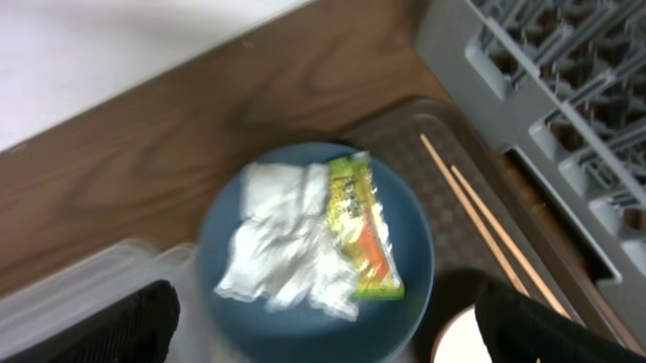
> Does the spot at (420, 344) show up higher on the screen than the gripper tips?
No.
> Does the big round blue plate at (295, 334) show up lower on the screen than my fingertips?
Yes.
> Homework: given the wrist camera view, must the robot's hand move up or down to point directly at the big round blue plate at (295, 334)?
Down.
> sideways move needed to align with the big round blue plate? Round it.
1in left.
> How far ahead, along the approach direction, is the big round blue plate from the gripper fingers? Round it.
5in.
